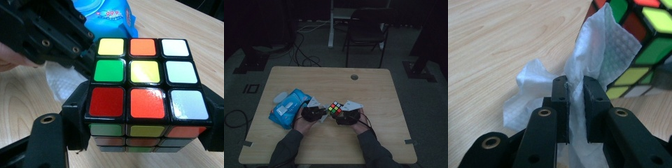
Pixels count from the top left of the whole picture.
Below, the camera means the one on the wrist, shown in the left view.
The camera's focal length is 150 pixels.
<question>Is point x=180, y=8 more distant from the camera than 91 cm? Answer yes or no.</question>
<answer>no</answer>
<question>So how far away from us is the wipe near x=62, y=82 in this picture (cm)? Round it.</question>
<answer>That's 14 cm.</answer>
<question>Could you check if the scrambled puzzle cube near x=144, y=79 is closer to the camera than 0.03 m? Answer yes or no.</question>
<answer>no</answer>
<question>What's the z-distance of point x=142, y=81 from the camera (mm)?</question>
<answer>67 mm, roughly.</answer>
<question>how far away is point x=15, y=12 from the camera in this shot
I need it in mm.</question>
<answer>Close to 100 mm.</answer>
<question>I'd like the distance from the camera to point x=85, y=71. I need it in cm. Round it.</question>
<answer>It's 13 cm away.</answer>
